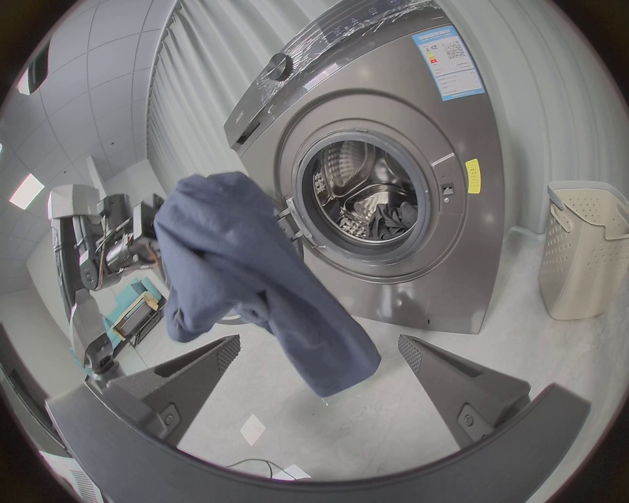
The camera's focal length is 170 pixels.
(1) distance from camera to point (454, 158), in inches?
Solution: 7.7in.
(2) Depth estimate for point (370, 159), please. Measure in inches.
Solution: Close to 20.8in.
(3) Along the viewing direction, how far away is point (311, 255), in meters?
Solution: 0.569m or so.
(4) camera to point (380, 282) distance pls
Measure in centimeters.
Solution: I'd estimate 45.8cm.
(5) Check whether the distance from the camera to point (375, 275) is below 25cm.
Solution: No
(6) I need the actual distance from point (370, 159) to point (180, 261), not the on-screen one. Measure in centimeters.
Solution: roughly 60.1cm
